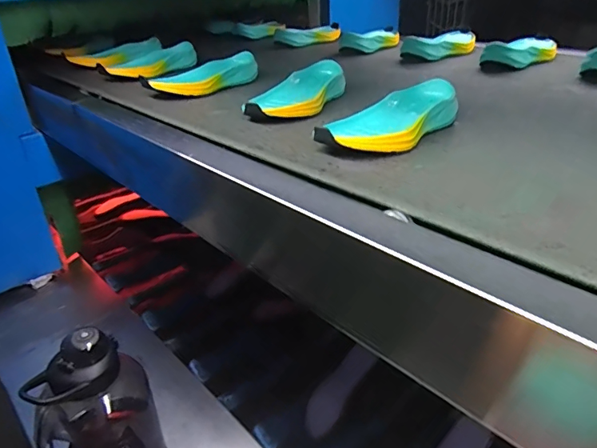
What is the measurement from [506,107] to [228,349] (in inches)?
24.26

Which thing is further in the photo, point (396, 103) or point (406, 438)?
point (406, 438)

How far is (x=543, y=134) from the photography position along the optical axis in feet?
1.64

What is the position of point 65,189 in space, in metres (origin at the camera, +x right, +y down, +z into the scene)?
(-0.503, -0.075, 1.014)

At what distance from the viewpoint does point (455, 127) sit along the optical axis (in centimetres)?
54.2

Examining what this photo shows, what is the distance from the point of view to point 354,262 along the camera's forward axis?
691mm

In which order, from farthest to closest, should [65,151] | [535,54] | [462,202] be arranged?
[65,151] → [535,54] → [462,202]

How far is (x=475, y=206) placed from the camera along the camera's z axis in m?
0.36

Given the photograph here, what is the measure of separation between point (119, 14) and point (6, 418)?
3.150ft

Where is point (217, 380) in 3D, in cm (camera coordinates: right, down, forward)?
(-14.7, 28.5, 85.7)

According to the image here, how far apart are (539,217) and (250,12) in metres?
1.15

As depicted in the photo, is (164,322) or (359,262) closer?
(359,262)

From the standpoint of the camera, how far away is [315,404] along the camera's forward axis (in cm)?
75.0

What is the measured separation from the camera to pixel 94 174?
40.05 inches

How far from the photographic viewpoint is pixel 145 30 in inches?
44.55

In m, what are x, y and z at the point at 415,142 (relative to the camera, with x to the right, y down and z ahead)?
(0.120, -0.083, 0.480)

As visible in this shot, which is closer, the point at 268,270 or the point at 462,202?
the point at 462,202

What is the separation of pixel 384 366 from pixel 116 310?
0.63m

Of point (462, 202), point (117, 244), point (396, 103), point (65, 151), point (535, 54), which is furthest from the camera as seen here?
point (117, 244)

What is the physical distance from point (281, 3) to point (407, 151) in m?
1.02

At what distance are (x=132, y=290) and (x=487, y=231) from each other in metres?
0.99

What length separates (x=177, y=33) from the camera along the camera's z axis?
1.21m

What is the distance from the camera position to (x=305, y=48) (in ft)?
3.61
